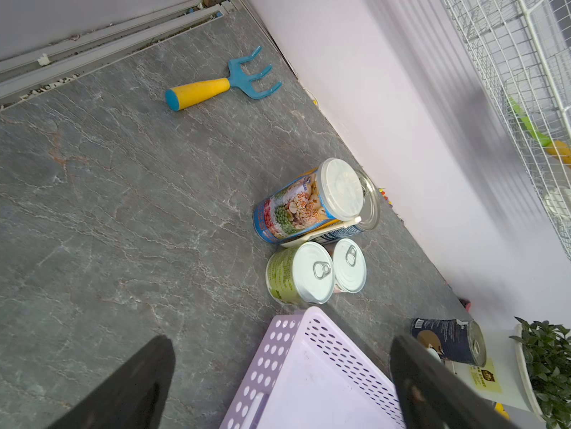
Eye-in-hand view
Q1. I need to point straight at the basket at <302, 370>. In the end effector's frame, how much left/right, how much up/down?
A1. Go 3.4 cm right and 24.7 cm down.

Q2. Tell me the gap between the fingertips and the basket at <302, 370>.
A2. It's 28.7 cm.

